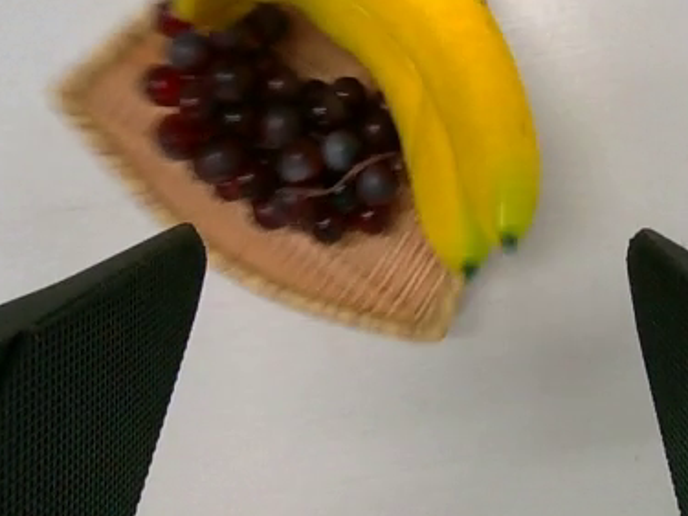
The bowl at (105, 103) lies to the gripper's left.
